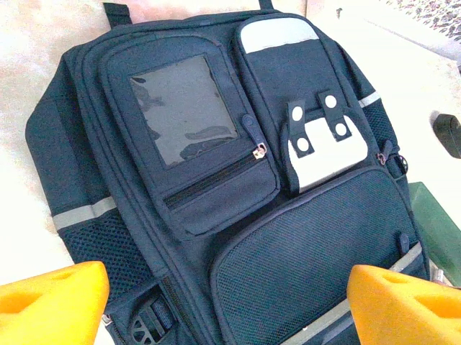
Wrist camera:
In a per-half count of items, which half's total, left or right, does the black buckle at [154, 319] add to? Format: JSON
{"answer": "left"}
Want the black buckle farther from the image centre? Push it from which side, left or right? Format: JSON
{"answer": "right"}
